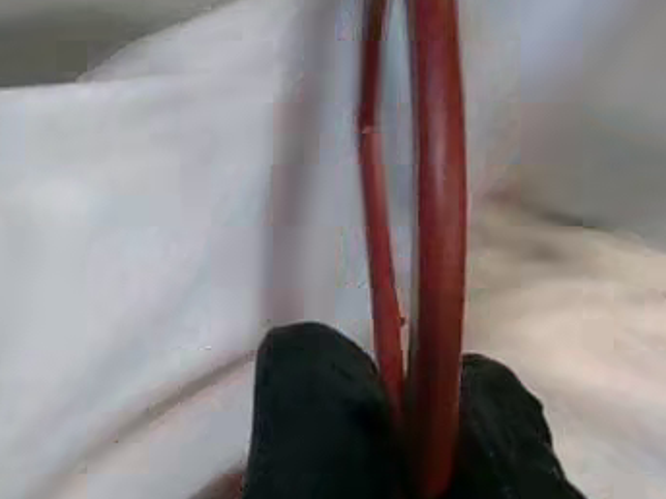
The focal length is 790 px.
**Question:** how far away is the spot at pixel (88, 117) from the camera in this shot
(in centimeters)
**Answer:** 21.6 centimeters

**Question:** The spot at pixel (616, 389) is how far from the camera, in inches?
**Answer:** 10.0 inches

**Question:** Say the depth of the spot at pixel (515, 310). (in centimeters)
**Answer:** 27.4 centimeters

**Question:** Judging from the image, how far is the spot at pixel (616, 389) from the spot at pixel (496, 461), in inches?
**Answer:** 8.1 inches

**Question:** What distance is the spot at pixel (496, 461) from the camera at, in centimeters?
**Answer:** 6.6 centimeters

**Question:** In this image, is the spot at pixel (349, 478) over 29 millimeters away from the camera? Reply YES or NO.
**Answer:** YES

